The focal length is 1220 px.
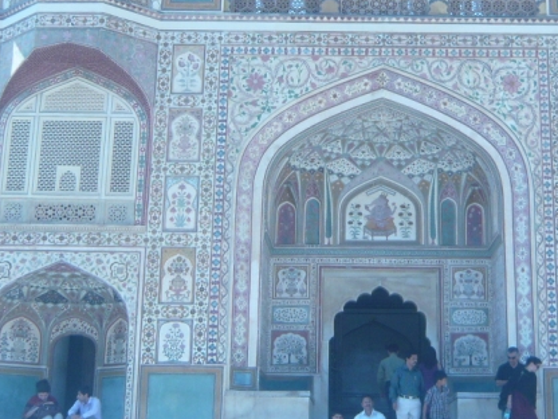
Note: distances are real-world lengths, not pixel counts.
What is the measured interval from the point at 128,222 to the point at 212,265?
1043mm

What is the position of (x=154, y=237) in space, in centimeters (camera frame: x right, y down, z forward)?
(-131, 28, 1314)

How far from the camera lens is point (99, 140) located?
44.3ft

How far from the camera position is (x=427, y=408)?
38.3ft

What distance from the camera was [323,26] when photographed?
1367 centimetres

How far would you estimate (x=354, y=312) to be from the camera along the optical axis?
1478 cm

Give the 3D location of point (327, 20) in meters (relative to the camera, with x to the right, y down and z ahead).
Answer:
(0.55, -2.13, 13.67)

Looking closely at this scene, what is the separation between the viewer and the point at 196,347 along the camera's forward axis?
509 inches

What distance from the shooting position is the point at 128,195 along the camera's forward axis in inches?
526

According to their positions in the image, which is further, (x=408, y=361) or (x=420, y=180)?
(x=420, y=180)

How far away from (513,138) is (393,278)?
226 cm

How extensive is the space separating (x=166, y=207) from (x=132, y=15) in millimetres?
2184

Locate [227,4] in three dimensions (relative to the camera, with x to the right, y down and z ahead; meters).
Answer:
(-0.60, -2.35, 13.91)

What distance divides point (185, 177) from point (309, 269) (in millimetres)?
2015

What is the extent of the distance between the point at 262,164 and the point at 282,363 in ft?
7.85

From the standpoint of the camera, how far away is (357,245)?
14389mm

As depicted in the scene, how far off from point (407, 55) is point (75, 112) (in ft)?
12.3

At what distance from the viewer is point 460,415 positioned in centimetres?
1257

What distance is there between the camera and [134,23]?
13544mm
